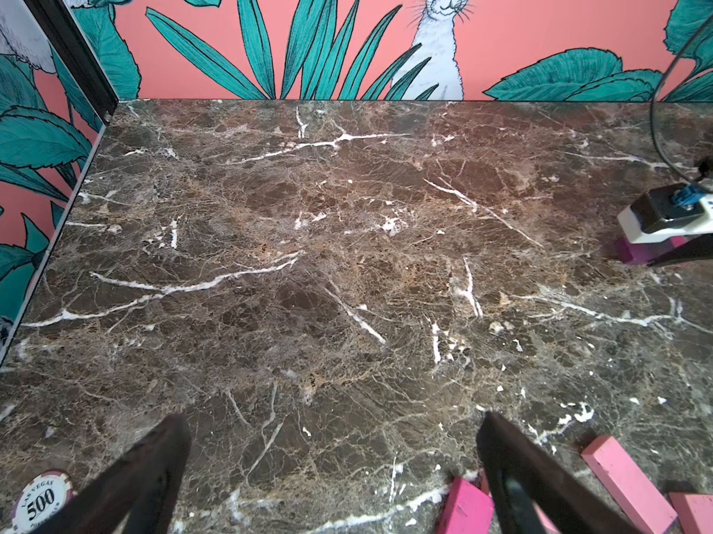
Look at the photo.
1. How much distance separates the camera from point (96, 273)?
30.7 centimeters
2. Out of point (353, 31) and point (687, 438), which one is the farther away?
point (353, 31)
3. which is nearer, point (585, 128) or point (271, 470)
point (271, 470)
4. How far back from the lens is point (178, 48)?
42.4 centimeters
5. For this image, determine the depth of point (616, 208).
44.6 centimeters
6. Please compute the straight-line distance between point (616, 208) and point (271, 470).
52.8 centimeters
7. How far off is point (585, 128) from point (178, 48)?
66.3 centimeters
